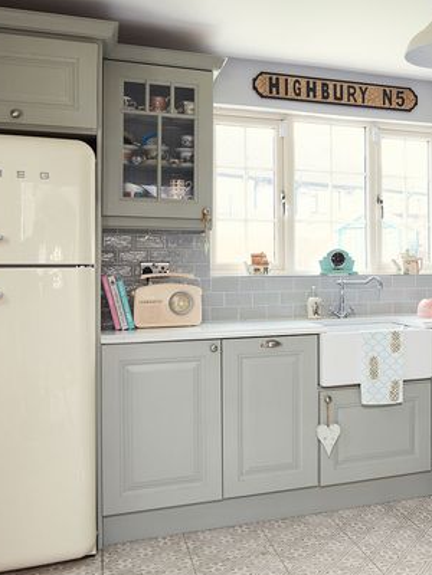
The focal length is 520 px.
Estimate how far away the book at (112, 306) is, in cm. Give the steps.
Opposite edges: (102, 274), (119, 330)
Real size ≈ 30.1 cm
Apparent size = √((119 - 102)² + (330 - 274)²) = 59 px
Distance from the camera = focal length × real size / apparent size = 520 × 30.1 / 59 = 265.3 cm
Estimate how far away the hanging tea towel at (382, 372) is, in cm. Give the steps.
Opposite edges: (382, 330), (382, 406)
Real size ≈ 40.3 cm
Apparent size = 406 - 330 = 76 px
Distance from the camera = focal length × real size / apparent size = 520 × 40.3 / 76 = 275.7 cm
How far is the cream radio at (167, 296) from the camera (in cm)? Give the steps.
Opposite edges: (133, 300), (202, 300)
Real size ≈ 36.7 cm
Apparent size = 202 - 133 = 69 px
Distance from the camera = focal length × real size / apparent size = 520 × 36.7 / 69 = 276.6 cm
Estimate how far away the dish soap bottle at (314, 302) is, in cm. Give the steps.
Opposite edges: (314, 286), (313, 318)
Real size ≈ 20.2 cm
Apparent size = √((314 - 313)² + (318 - 286)²) = 32 px
Distance from the camera = focal length × real size / apparent size = 520 × 20.2 / 32 = 328.2 cm
